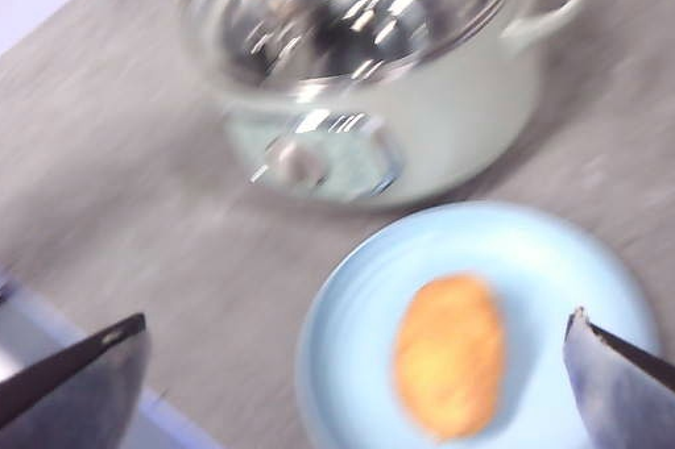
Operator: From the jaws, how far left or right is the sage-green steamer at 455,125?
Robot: Looks like 2.4 inches right.
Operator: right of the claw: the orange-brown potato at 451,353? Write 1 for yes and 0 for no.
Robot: 1
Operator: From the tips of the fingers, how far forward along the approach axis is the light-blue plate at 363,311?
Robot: Roughly 9.2 inches.
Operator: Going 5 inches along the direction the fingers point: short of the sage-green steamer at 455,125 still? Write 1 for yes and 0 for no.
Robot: 1
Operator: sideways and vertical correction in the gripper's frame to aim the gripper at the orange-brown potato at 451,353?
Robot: Move the gripper 1.9 inches right and 4.2 inches down.
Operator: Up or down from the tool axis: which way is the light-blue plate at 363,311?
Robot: In the end effector's frame, pointing straight at the light-blue plate at 363,311 requires the gripper to move down.
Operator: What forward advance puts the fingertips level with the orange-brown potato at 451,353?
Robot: Roughly 5.8 inches ahead of the tips.
